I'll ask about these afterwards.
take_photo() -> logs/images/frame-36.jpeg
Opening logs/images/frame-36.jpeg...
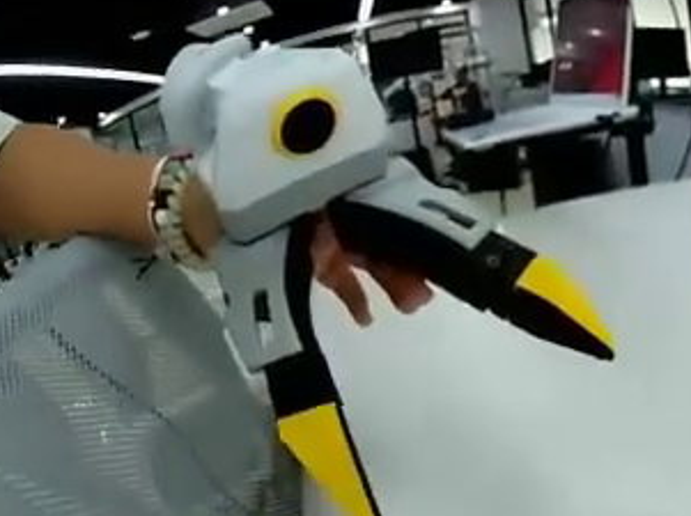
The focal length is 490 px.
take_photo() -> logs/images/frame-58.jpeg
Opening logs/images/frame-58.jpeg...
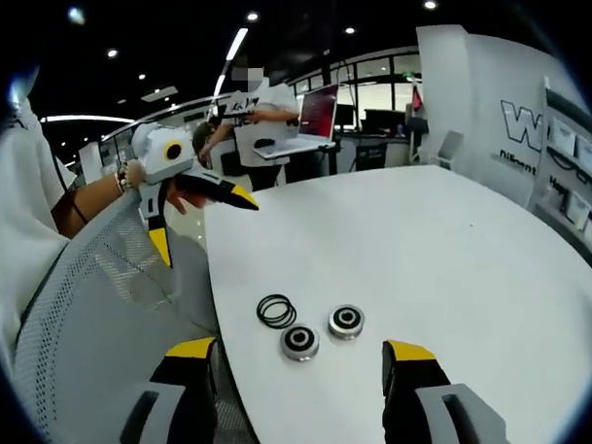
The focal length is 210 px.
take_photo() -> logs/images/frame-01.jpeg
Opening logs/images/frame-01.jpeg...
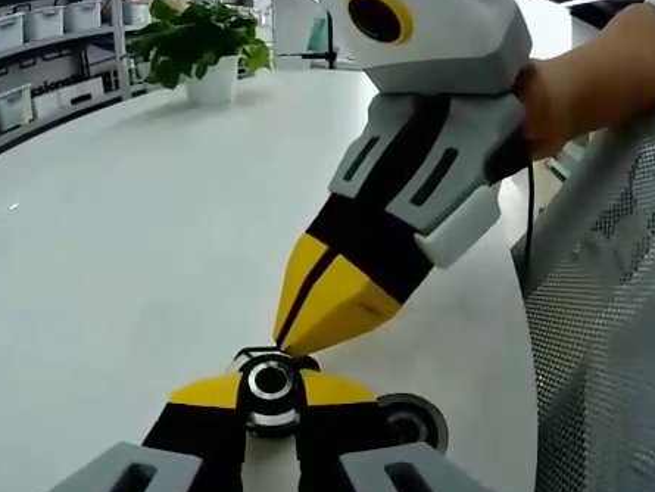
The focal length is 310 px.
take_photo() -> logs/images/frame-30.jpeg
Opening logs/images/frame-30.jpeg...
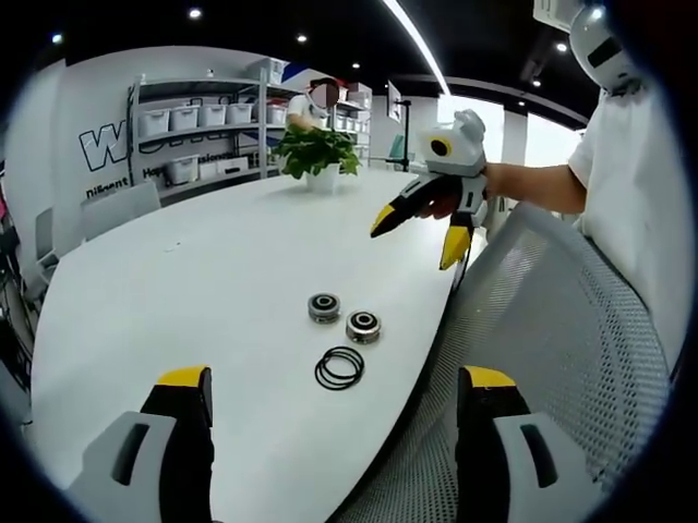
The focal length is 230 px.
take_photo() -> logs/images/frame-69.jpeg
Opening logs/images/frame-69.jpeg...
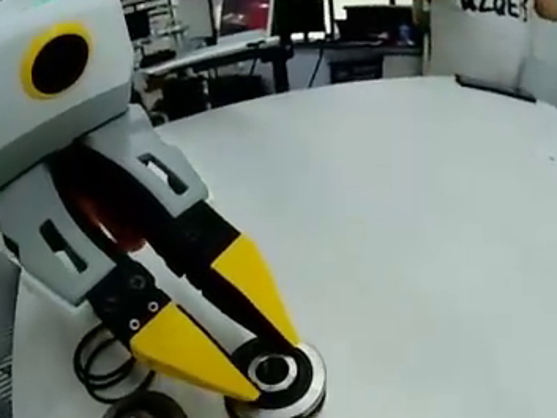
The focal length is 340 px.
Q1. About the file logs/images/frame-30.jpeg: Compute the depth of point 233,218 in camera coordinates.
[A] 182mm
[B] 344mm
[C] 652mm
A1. C

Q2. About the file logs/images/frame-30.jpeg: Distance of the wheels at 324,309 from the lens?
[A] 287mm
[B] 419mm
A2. A

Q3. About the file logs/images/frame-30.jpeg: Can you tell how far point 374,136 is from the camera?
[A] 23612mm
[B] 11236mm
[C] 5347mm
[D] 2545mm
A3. C

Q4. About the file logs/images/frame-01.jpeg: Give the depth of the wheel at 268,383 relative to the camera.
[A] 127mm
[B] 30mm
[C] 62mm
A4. A

